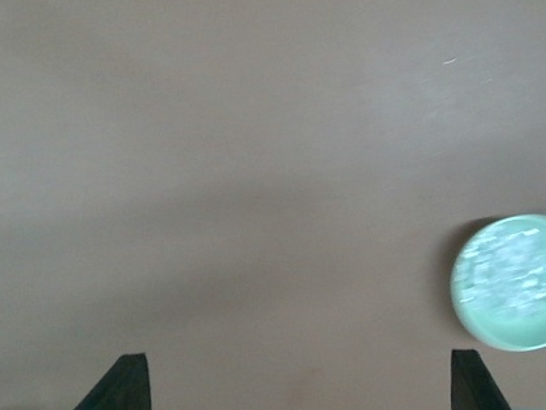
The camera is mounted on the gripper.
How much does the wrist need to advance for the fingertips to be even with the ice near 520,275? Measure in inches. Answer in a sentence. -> Along where the gripper points, the separation between its tips and the ice near 520,275 is 14.0 inches.
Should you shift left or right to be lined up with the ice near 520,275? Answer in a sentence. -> In this image, the ice near 520,275 sits on the gripper's right.
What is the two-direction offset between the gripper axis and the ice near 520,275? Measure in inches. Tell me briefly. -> Shift 8.1 inches to the right and 3.4 inches down.
